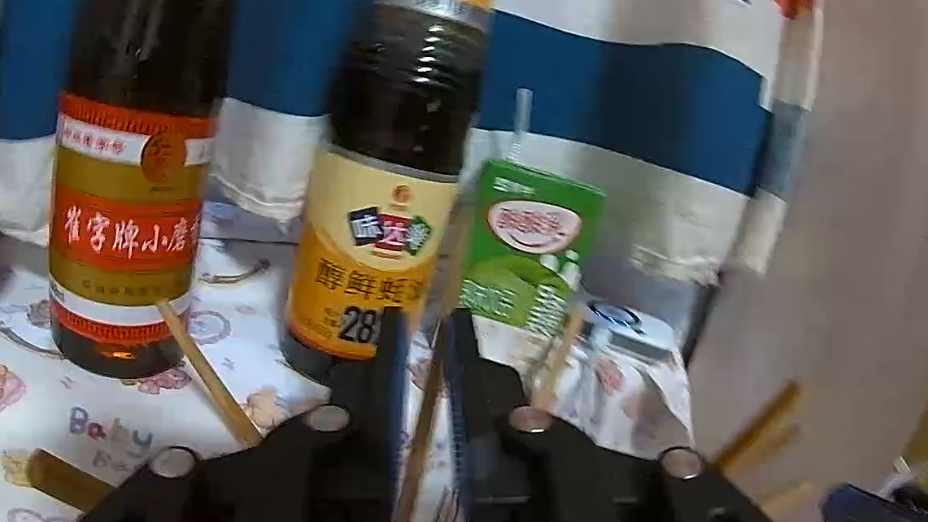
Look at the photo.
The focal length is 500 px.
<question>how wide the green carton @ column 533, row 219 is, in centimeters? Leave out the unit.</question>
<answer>6.0</answer>
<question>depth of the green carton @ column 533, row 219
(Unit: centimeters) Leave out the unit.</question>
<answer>24.7</answer>
